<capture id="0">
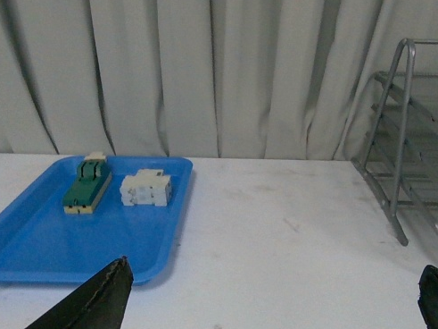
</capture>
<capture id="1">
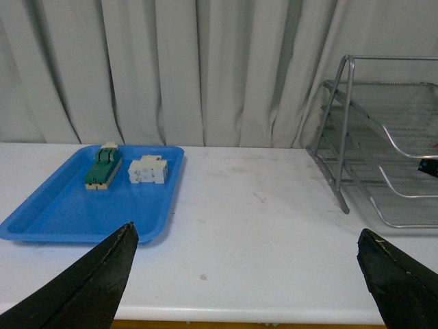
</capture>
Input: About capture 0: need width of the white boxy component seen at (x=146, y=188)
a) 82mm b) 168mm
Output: a)
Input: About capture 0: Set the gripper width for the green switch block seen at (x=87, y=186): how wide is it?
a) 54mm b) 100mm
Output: a)
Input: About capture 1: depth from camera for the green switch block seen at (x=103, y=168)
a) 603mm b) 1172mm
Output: a)
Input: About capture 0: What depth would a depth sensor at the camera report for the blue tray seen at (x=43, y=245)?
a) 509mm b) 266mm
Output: a)
